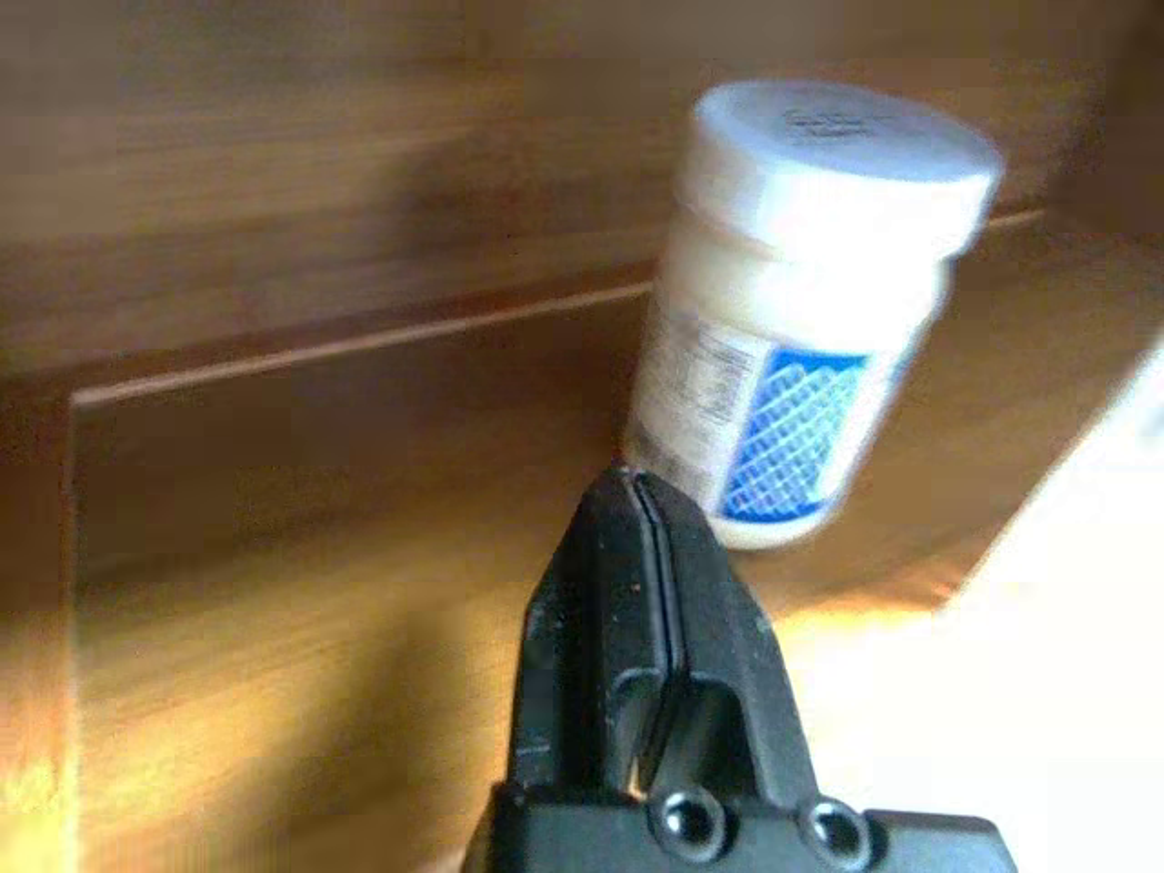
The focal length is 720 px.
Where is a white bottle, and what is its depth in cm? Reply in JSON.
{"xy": [830, 199], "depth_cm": 12.0}
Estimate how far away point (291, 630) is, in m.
0.149
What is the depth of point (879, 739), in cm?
13.8
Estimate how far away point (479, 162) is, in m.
0.216
